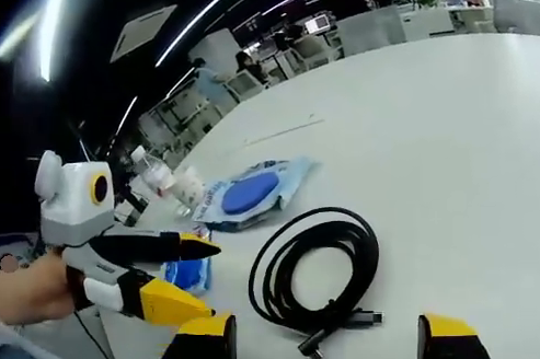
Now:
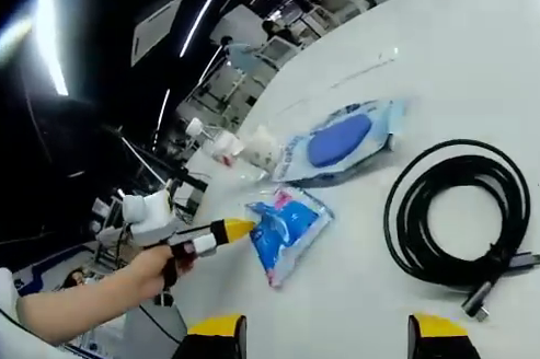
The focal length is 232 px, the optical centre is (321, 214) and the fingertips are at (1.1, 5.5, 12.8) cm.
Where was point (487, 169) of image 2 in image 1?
[350, 233]
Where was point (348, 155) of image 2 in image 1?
[252, 208]
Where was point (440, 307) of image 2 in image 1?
[287, 344]
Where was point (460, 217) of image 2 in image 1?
[318, 274]
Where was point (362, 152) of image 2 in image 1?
[259, 208]
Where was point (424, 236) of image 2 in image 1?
[286, 287]
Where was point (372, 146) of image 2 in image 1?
[267, 204]
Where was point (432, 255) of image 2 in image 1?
[286, 303]
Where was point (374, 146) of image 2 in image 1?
[268, 204]
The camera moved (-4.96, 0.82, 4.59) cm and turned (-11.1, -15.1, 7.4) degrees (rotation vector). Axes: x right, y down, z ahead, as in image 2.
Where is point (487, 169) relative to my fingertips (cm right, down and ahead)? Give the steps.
Match in image 1: (350, 233)
Lens distortion: too large to triangulate
Depth: about 13.9 cm
Right of the camera: about 12.5 cm
Down from the camera: about -3.4 cm
From the fingertips = (right, down, depth) - fingertips = (12.5, -3.4, 13.9) - (1.1, 5.5, 12.8) = (11.4, -8.9, 1.1) cm
Between the fingers? no
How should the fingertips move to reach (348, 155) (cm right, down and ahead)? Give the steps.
Match in image 1: (252, 208)
Lens distortion: too large to triangulate
Depth: about 26.5 cm
Right of the camera: about 3.2 cm
Down from the camera: about -6.9 cm
From the fingertips = (right, down, depth) - fingertips = (3.2, -6.9, 26.5) - (1.1, 5.5, 12.8) = (2.1, -12.4, 13.7) cm
Between the fingers? no
